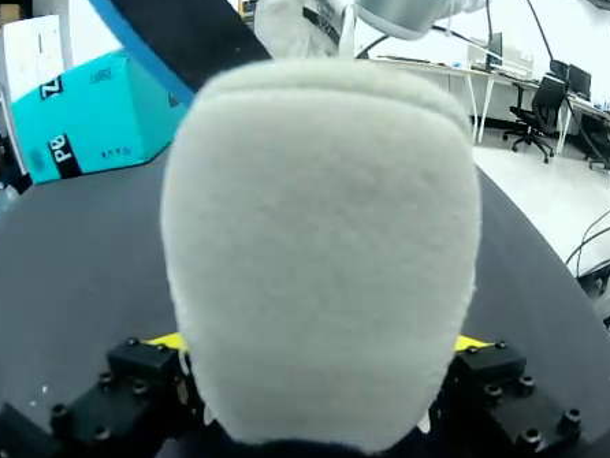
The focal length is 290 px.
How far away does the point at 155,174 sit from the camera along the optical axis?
0.301m

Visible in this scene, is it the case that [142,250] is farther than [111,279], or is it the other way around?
[142,250]

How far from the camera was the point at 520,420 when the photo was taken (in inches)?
1.54

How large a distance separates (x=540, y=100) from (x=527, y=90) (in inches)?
20.44

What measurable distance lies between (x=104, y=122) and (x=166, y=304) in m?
0.287

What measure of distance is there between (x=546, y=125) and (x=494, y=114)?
0.845 m

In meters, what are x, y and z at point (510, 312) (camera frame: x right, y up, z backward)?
(0.120, -0.049, -0.132)

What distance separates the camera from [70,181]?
32.3 cm

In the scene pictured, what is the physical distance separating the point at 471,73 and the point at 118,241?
9.772 feet

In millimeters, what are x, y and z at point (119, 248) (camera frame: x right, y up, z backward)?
(-148, -15, -195)

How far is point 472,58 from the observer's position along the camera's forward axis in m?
2.429

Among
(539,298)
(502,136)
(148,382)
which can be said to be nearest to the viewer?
(148,382)

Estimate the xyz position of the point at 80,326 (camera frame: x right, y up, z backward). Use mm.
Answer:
(-143, -61, -133)

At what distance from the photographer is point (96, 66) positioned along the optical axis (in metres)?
0.240

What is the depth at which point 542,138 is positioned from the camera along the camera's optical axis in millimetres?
2388

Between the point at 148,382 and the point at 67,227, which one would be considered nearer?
the point at 148,382

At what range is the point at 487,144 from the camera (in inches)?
95.50

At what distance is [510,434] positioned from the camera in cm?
3.6

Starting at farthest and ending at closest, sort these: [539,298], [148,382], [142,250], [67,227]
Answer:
[67,227] → [142,250] → [539,298] → [148,382]

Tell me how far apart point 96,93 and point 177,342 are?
1.152ft

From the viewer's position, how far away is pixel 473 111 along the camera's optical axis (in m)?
2.617

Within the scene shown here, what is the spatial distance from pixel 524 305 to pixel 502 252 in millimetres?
51

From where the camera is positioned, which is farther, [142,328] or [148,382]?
[142,328]
